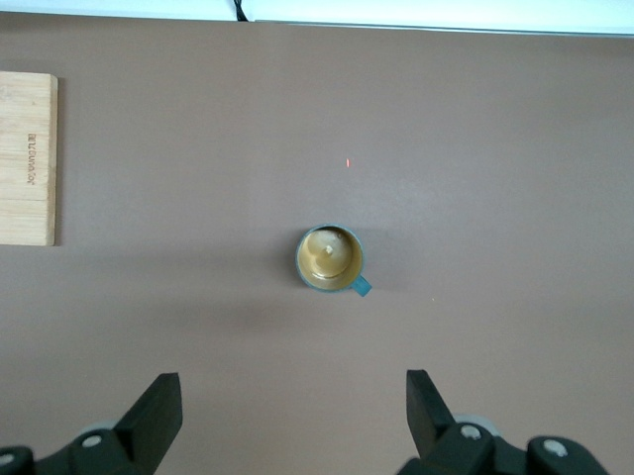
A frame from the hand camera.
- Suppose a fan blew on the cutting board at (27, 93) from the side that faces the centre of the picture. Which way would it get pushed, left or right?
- Left
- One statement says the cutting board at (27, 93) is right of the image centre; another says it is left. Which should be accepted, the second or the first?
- The second
